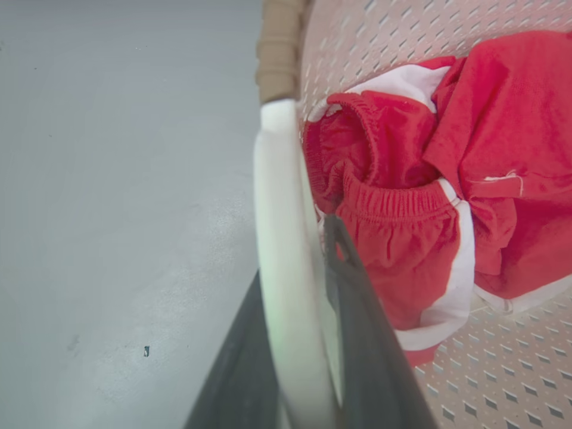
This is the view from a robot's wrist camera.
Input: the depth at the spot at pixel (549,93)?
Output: 180 millimetres
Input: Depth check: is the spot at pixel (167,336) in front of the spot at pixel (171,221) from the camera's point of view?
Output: yes
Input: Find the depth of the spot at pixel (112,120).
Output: 322 millimetres
